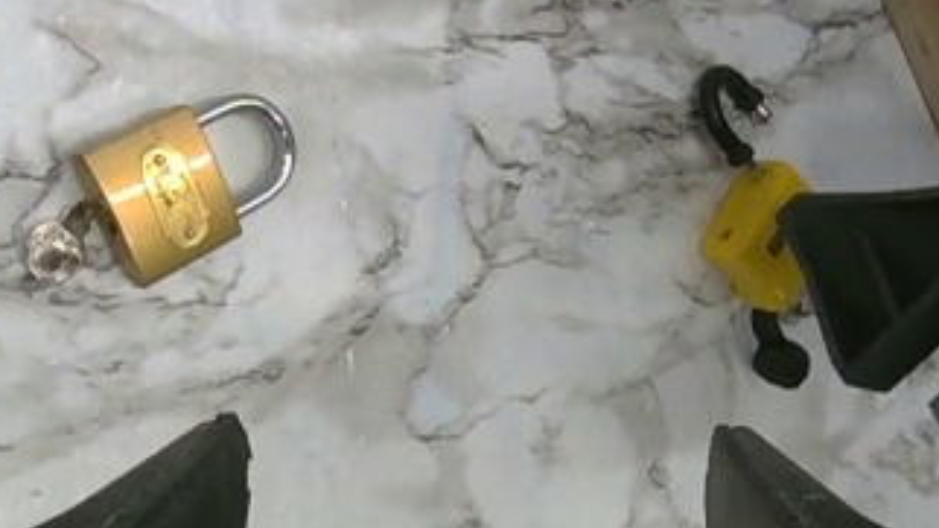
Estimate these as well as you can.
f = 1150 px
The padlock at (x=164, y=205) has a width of 3.5 cm.
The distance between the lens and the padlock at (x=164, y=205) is 28.1 cm.
